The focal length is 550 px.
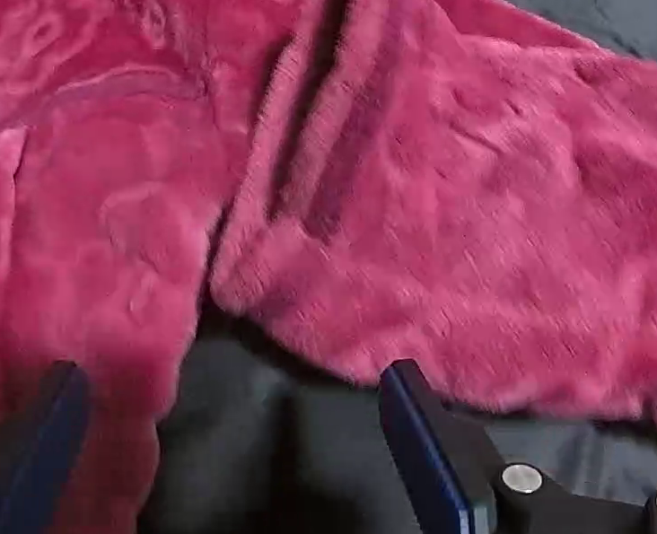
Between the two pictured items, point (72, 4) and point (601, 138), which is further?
point (72, 4)

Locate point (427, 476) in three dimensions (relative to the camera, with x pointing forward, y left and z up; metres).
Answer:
(0.092, -0.018, -0.037)

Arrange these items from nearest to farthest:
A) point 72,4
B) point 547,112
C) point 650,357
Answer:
point 650,357 < point 547,112 < point 72,4

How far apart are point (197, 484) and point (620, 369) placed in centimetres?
13.4

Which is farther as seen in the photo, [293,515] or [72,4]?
[72,4]

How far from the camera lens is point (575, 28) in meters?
0.26

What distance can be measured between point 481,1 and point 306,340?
0.20 meters

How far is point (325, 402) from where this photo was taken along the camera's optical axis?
178mm

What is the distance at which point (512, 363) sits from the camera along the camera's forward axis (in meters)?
0.15

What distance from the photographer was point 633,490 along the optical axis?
16.3cm

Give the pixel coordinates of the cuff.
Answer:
[306,95]

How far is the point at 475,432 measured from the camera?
0.319 feet

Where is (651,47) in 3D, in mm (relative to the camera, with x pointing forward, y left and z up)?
(261, -192, 118)

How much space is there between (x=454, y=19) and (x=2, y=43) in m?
0.23

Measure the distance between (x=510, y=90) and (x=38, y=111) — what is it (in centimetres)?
19.4

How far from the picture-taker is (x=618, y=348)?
0.480 feet

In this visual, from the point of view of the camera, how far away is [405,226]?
164mm

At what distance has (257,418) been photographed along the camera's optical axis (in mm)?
175
